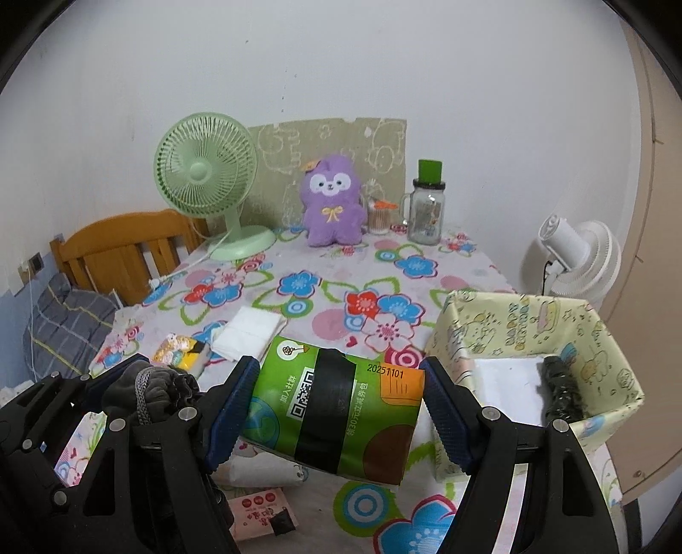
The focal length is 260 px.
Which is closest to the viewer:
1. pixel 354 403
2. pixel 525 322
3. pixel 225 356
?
pixel 354 403

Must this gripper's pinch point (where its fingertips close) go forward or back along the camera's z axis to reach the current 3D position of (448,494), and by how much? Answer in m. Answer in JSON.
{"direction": "forward", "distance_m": 0.033}

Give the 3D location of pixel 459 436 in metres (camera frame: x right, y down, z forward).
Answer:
(0.038, 0.046, 0.068)

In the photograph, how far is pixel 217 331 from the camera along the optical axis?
31.8cm

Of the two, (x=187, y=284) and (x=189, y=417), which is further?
(x=187, y=284)

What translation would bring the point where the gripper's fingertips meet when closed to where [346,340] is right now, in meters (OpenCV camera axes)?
(0.008, 0.025, 0.204)

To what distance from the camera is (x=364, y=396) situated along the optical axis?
101mm

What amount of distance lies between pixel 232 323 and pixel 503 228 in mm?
769

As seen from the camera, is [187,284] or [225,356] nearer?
[225,356]

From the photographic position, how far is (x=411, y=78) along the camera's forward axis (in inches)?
18.42

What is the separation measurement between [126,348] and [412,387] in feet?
1.435

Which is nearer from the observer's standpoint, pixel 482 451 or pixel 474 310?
pixel 482 451

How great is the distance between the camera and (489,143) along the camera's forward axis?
54.2 cm

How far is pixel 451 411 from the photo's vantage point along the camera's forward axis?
77 mm

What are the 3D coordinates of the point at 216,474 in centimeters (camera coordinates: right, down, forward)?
(-10.9, 16.2, 17.3)

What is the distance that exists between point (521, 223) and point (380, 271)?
56.1 cm

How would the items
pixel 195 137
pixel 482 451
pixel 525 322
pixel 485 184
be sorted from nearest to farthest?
1. pixel 482 451
2. pixel 525 322
3. pixel 195 137
4. pixel 485 184

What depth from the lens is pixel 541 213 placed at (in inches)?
24.85

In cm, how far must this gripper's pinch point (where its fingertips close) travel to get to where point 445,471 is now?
13.2

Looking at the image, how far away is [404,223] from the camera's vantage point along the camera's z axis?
680 mm

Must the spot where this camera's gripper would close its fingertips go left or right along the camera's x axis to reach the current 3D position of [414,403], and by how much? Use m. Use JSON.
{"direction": "right", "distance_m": 0.030}

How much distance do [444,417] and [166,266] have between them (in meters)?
0.901

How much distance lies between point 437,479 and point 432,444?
1.50 inches

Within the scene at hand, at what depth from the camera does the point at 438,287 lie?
1.385 ft

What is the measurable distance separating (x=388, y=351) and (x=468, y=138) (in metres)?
0.598

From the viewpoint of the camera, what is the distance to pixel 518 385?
0.236 meters

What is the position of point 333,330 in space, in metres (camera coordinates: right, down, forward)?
(-0.007, 0.051, 0.350)
